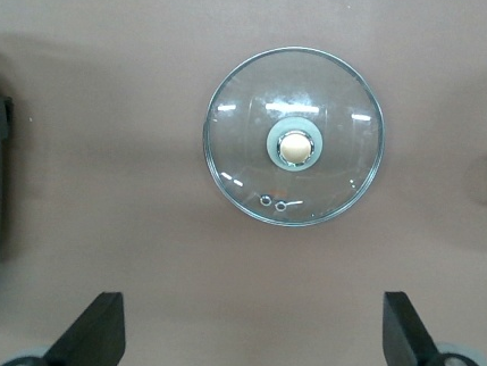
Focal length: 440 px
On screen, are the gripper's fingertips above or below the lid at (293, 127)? Below.
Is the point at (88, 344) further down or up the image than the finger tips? Down.
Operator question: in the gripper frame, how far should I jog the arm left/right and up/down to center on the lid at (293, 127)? Right by 23 mm / up by 38 mm.
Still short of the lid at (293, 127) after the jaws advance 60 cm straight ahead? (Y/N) N.
